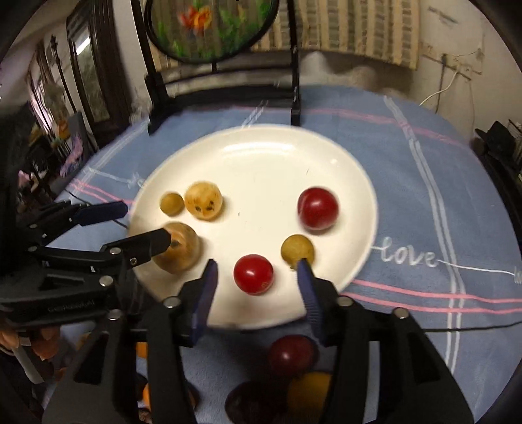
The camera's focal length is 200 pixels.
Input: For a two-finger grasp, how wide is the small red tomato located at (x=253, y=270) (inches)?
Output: Probably around 1.2 in.
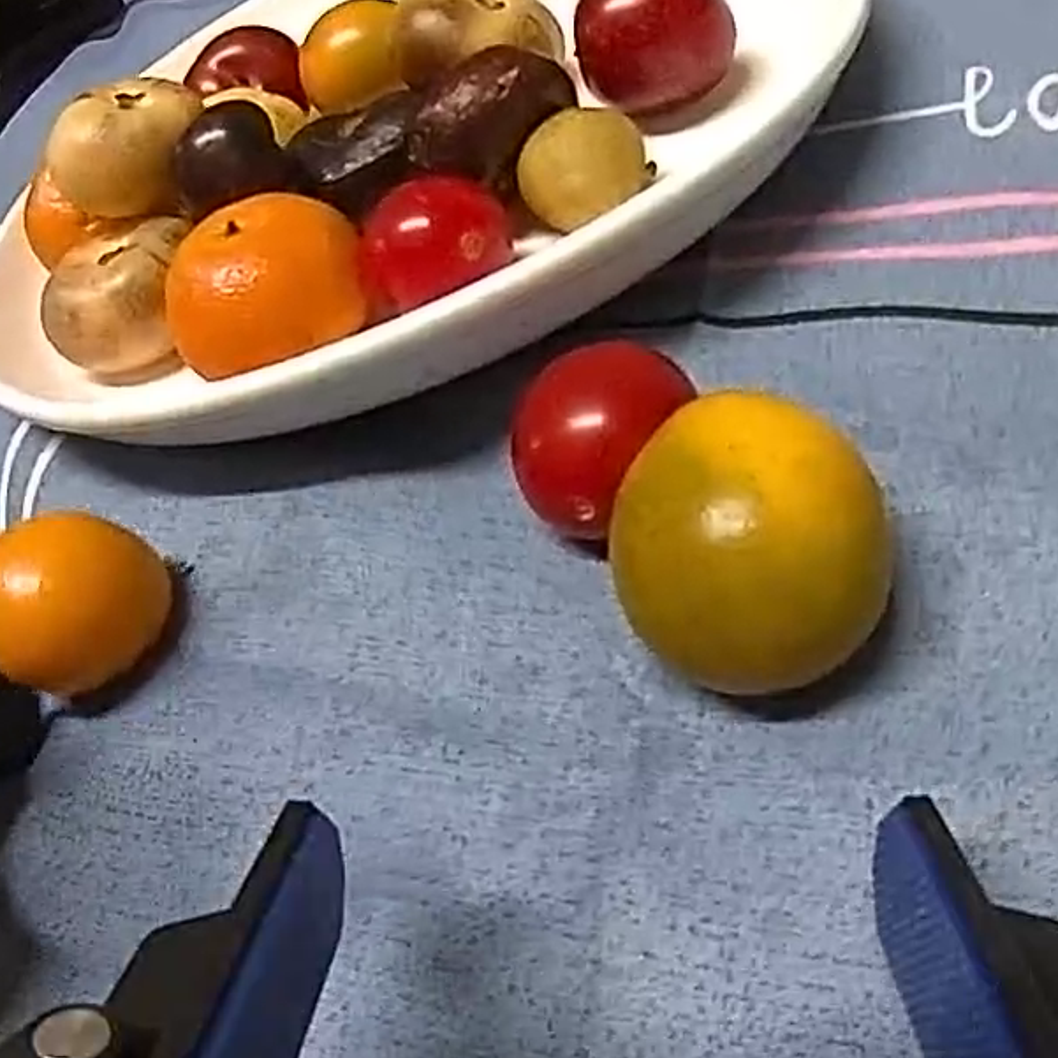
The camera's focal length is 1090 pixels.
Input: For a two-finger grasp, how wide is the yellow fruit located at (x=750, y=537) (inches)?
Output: Probably around 1.4 in.
